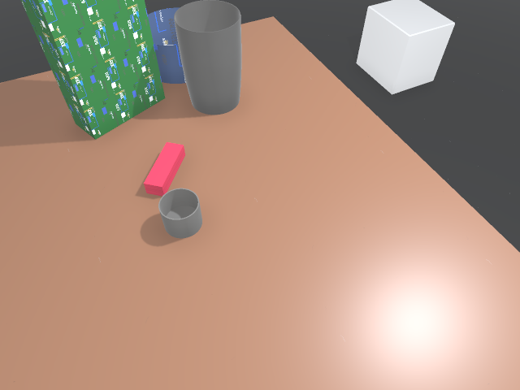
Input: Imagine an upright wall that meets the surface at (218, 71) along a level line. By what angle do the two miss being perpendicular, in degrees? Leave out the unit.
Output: 88
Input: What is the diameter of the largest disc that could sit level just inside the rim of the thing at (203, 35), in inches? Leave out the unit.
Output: 3.7
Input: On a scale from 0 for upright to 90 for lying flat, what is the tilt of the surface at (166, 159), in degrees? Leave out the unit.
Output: 90
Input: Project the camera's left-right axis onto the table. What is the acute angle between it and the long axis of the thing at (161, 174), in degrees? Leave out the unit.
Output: 77
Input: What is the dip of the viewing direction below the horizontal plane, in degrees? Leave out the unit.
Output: 50
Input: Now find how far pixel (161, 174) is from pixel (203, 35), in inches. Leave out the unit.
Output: 7.9
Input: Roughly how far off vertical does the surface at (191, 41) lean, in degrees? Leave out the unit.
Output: 0
